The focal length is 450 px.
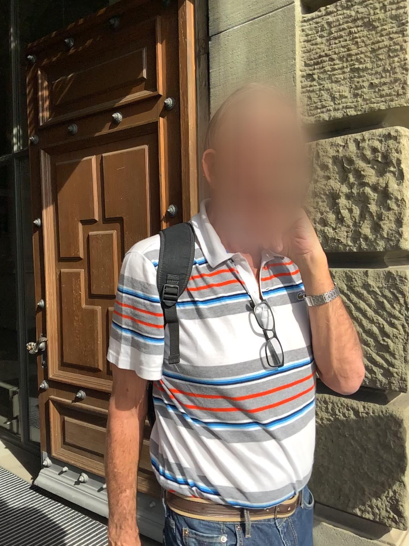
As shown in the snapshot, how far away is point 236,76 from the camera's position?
6.60ft

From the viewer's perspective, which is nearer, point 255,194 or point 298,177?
point 255,194

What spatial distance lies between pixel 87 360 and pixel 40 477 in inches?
40.6

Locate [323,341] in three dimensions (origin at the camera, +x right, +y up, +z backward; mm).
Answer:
(239, -148, -905)

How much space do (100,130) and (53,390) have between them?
1.65 meters

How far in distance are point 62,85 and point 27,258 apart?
138 cm

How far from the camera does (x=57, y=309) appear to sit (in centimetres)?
285

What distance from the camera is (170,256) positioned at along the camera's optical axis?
88cm

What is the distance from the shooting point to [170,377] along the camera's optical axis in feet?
2.91

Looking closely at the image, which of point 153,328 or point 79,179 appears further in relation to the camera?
point 79,179

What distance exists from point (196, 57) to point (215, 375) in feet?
5.76

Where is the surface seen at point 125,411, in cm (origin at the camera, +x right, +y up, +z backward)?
(-17, -32, -100)

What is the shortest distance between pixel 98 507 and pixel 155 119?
2.21 meters

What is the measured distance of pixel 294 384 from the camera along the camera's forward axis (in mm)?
899

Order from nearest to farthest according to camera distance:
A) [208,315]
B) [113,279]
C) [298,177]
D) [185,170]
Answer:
[208,315], [298,177], [185,170], [113,279]

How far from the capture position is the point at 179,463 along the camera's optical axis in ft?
2.84

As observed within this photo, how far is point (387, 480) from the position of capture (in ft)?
5.44

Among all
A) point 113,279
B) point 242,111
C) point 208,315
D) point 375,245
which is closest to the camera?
point 242,111

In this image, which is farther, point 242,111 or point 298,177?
point 298,177

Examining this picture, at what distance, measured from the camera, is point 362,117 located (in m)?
1.70

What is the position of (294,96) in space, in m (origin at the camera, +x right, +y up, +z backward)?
(0.36, 0.68, -1.81)

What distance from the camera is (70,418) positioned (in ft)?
9.28

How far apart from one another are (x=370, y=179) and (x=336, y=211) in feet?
0.56
